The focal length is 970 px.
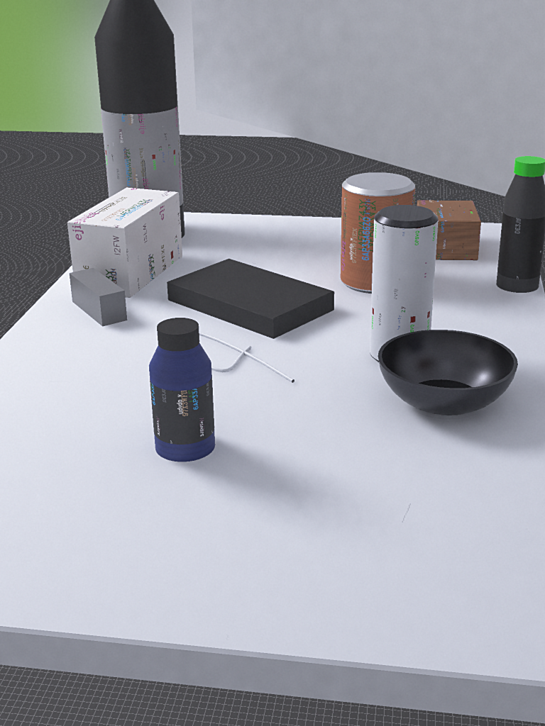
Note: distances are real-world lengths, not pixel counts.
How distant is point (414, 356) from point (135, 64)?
477mm

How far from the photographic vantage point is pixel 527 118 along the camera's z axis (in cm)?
412.8

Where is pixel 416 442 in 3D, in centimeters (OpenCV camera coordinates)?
(11.0, 6.0, 73.7)

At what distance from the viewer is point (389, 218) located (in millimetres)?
799

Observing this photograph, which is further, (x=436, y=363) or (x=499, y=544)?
(x=436, y=363)

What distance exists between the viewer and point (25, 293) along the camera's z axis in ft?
11.079

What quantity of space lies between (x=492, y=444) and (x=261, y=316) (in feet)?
0.885

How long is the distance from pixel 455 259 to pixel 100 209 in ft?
1.299

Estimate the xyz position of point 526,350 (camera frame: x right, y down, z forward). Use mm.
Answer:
(230, -11, 878)

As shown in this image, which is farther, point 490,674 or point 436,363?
point 436,363

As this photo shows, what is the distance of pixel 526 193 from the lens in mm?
959

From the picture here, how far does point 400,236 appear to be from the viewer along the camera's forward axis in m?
0.793

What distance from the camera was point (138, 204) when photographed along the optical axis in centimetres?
103.9

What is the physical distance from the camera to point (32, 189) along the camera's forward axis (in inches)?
178.94

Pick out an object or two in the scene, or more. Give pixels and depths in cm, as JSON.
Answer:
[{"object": "block", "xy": [98, 296], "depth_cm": 92.8}, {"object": "bottle", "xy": [182, 393], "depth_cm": 69.1}]

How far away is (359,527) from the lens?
0.641 m

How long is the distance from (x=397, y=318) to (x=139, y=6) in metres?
0.481

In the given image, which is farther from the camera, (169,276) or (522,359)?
(169,276)
